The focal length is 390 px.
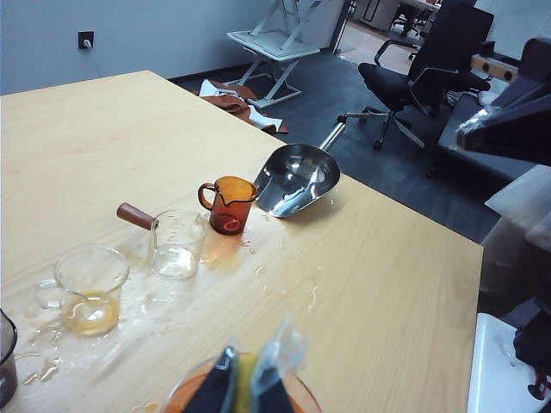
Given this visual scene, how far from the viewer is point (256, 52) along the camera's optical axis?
8.865ft

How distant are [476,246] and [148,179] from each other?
56.0cm

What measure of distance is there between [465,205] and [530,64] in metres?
2.400

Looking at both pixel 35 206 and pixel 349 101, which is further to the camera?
pixel 349 101

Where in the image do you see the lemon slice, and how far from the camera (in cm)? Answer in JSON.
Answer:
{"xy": [242, 382], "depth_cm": 9.6}

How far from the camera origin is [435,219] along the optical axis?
216.2 centimetres

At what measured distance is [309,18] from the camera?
2838 millimetres

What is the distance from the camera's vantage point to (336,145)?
2.589 m

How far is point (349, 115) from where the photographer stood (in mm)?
3049

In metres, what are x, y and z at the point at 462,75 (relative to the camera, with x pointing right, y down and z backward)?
(1.273, -0.938, -2.783)

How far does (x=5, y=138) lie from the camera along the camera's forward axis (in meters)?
0.556

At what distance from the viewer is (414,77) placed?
279.6cm

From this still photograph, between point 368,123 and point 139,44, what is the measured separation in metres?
1.744

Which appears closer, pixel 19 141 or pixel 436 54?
pixel 19 141

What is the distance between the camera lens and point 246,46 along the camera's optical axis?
2709mm

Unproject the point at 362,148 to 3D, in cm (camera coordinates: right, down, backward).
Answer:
(54.7, -40.5, -267.1)

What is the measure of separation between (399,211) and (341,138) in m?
2.080
